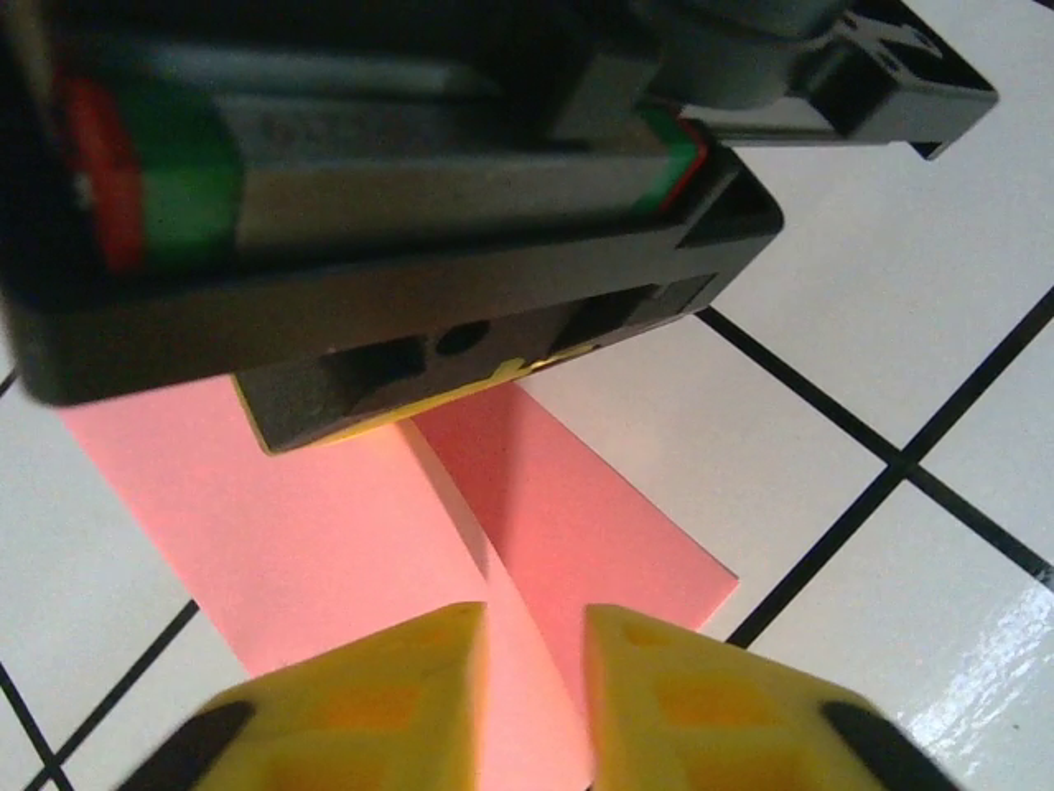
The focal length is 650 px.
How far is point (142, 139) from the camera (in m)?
0.028
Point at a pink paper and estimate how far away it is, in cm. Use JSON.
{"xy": [313, 547], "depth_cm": 16.4}
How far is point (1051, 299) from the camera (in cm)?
13.1
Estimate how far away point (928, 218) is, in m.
0.140
